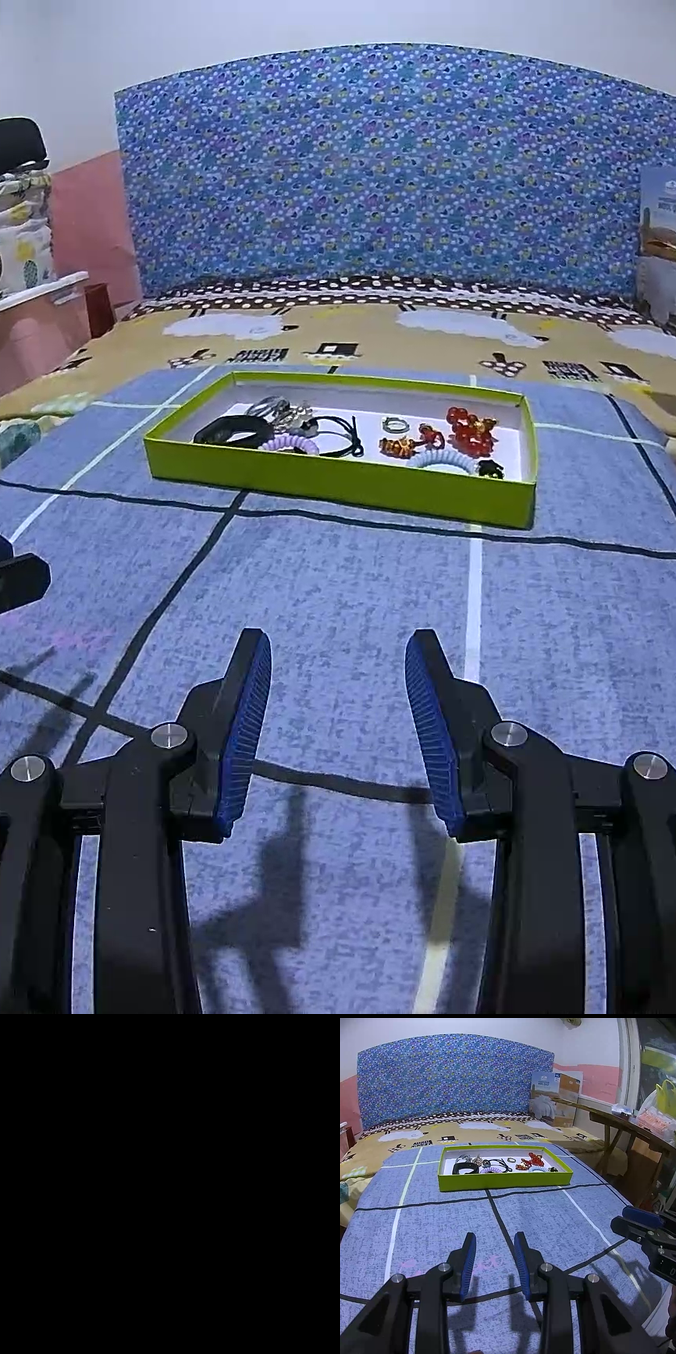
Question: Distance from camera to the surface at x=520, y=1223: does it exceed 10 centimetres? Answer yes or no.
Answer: yes

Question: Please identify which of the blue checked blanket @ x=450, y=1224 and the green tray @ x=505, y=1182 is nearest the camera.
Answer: The blue checked blanket is nearer.

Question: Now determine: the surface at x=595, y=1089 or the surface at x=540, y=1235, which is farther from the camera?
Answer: That would be the surface at x=595, y=1089.

